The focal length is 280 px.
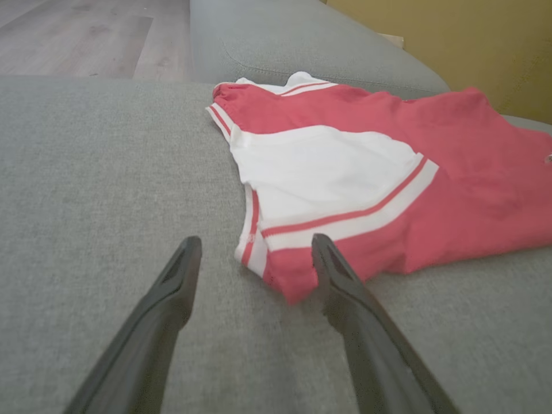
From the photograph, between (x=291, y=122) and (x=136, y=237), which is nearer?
(x=136, y=237)

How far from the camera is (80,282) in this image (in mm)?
116

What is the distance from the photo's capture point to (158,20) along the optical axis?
185.5 centimetres

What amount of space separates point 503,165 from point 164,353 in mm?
324

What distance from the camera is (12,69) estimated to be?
3.226 ft

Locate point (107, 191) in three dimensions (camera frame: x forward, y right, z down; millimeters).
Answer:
(156, -98, -9)

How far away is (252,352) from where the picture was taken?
113 millimetres

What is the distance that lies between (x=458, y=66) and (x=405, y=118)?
0.571 metres

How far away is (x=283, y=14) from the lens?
739 mm

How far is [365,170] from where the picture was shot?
0.637ft

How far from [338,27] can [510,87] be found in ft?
1.383

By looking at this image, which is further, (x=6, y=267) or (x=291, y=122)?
(x=291, y=122)

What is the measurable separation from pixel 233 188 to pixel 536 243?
203 millimetres

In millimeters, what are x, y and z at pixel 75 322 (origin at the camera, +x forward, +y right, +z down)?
(104, -81, 47)

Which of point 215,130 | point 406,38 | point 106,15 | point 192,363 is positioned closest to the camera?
point 192,363

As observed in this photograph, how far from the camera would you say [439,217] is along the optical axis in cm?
17.7

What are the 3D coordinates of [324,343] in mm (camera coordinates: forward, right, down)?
(122, 21, 60)

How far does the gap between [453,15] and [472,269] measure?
83.6 centimetres

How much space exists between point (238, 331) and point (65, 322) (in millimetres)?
71

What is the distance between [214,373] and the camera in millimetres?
105

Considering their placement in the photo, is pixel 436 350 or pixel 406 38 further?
pixel 406 38

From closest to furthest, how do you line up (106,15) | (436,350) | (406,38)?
(436,350)
(406,38)
(106,15)

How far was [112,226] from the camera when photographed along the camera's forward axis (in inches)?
5.49
